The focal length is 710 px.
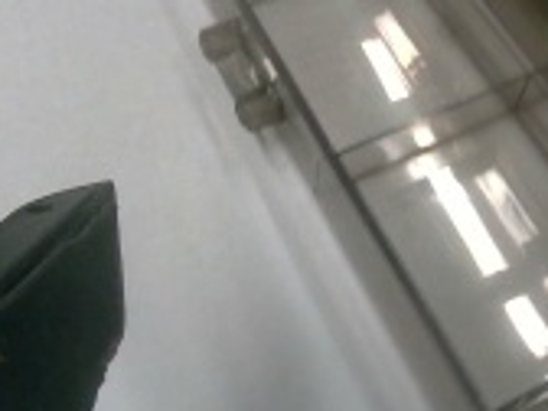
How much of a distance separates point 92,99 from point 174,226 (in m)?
0.049

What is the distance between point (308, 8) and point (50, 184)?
9.6 centimetres

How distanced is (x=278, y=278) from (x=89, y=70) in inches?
3.42

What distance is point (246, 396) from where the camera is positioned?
0.554 ft

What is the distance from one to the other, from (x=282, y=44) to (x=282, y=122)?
1.56 inches

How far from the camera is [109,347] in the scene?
0.298 feet

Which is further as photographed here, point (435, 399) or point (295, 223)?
point (295, 223)

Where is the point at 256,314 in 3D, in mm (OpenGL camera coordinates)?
(-4, -27, -178)

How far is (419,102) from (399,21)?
0.033 meters

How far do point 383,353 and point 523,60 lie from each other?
0.349ft

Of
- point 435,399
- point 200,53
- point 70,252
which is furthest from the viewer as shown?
point 200,53

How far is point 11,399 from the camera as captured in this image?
0.070 metres

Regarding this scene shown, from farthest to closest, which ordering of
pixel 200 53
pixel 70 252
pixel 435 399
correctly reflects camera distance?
pixel 200 53
pixel 435 399
pixel 70 252

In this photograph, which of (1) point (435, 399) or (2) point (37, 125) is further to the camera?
(2) point (37, 125)

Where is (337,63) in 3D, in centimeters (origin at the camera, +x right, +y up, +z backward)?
(2.0, 4.4, -21.6)

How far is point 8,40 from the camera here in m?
0.220

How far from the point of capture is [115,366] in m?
0.172

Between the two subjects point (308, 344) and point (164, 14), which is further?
point (164, 14)

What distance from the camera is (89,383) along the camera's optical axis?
86 millimetres

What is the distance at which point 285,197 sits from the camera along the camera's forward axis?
7.64 inches

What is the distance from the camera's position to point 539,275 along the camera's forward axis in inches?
7.20

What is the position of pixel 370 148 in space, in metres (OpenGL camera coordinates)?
(0.028, 0.016, -0.202)

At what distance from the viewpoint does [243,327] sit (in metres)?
0.177
